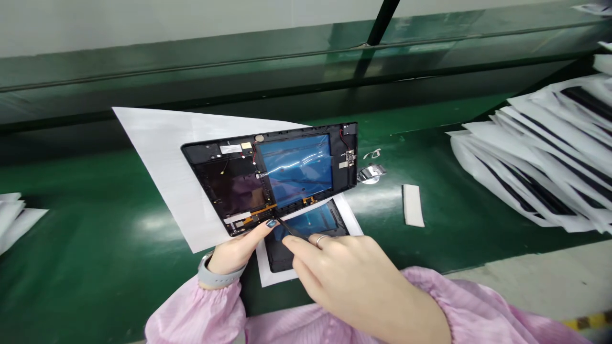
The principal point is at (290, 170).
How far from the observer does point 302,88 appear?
1.688 feet

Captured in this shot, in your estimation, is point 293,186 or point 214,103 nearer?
point 293,186

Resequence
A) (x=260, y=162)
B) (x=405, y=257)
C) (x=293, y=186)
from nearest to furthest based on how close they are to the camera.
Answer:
(x=260, y=162)
(x=293, y=186)
(x=405, y=257)

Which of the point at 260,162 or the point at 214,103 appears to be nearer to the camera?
the point at 260,162

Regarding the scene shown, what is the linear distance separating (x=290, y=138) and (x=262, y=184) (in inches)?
3.36

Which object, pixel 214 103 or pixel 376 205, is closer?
pixel 376 205

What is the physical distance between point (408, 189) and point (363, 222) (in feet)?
0.456

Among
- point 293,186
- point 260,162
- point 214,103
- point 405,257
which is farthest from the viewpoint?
point 214,103

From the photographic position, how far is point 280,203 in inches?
8.40

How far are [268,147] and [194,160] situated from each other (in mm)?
77

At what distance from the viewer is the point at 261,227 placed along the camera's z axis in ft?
0.641

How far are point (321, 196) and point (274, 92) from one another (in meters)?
0.495

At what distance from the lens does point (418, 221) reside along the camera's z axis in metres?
0.292

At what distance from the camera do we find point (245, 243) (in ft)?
0.591

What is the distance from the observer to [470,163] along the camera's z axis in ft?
1.115

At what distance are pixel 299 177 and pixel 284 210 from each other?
0.233 feet

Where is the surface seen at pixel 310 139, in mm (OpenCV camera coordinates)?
(27, -57, 204)

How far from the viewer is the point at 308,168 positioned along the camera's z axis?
21.7 centimetres

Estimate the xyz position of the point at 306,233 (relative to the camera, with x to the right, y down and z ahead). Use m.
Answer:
(0.028, 0.158, 0.281)

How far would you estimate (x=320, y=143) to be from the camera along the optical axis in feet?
0.700

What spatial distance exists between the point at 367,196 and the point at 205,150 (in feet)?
1.069

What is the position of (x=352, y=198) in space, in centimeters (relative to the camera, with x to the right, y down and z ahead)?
(13.4, 8.1, 32.4)

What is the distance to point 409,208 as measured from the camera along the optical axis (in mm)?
307
